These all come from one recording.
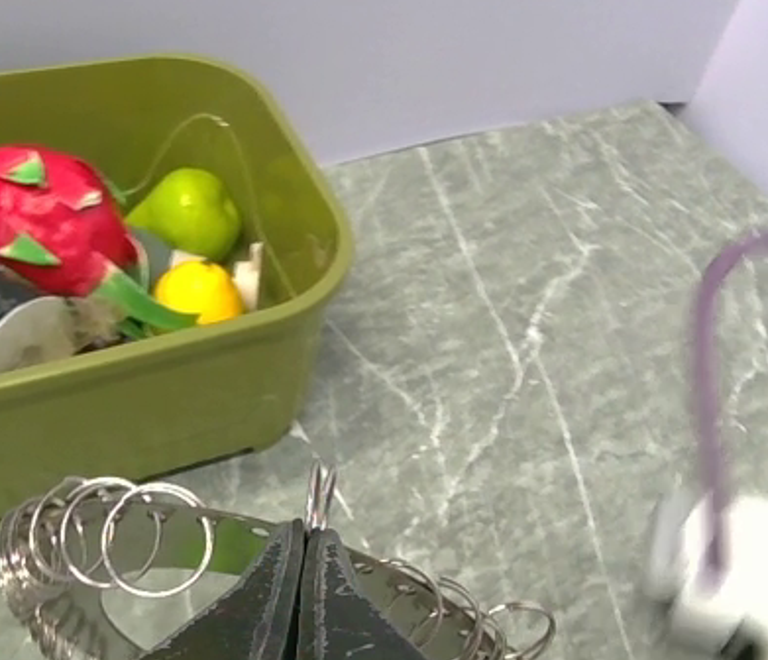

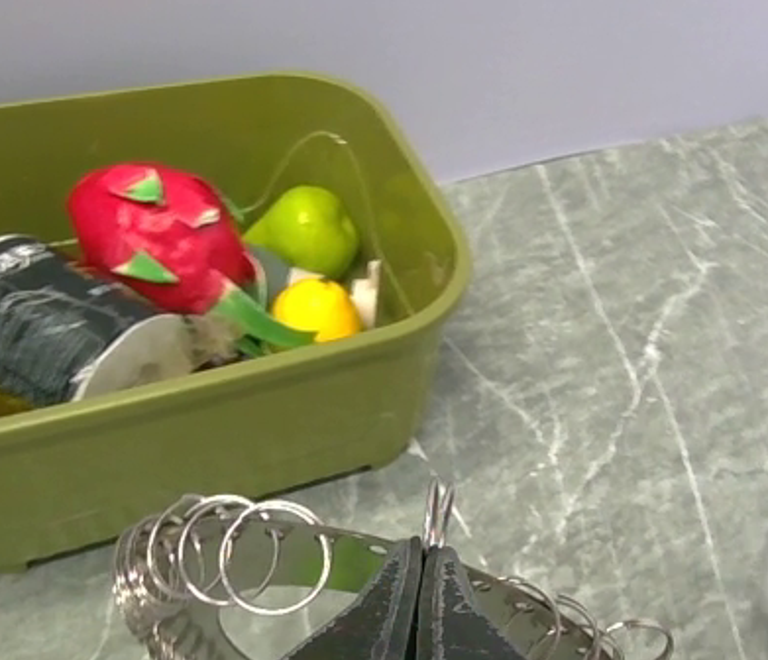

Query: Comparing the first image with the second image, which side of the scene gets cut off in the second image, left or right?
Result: Right
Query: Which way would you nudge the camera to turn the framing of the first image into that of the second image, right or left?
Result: Left
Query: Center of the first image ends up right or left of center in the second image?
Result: Right
